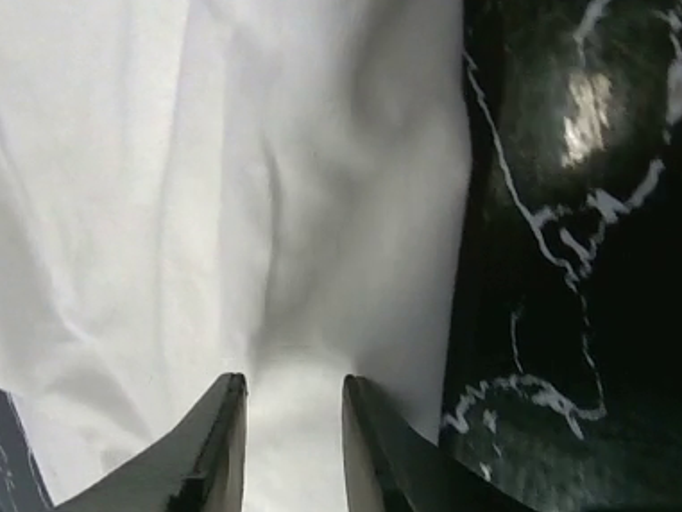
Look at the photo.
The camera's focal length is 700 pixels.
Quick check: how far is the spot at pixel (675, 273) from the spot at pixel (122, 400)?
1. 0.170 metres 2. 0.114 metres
1. 0.170 metres
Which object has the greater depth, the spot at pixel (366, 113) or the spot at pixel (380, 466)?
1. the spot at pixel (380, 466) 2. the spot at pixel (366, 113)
2. the spot at pixel (366, 113)
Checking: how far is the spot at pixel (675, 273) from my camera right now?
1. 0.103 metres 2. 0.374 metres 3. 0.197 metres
1. 0.103 metres
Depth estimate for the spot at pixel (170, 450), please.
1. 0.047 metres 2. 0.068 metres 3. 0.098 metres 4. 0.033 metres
3. 0.098 metres
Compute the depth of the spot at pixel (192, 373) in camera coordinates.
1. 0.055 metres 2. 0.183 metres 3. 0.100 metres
2. 0.183 metres
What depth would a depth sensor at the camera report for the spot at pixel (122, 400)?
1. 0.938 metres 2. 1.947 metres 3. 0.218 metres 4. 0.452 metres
3. 0.218 metres
